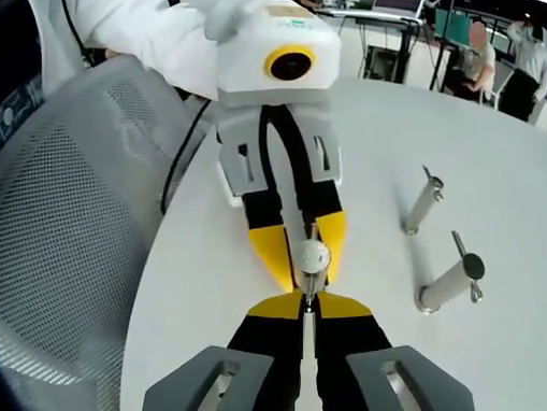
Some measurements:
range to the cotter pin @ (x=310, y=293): 0.11 m
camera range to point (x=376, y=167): 0.24 m
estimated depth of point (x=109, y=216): 0.19 m
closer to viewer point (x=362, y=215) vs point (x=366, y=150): Point (x=362, y=215)
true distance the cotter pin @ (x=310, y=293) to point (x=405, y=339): 0.09 m
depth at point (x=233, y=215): 0.21 m
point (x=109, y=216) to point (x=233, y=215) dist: 0.13 m
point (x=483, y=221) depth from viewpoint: 0.18 m
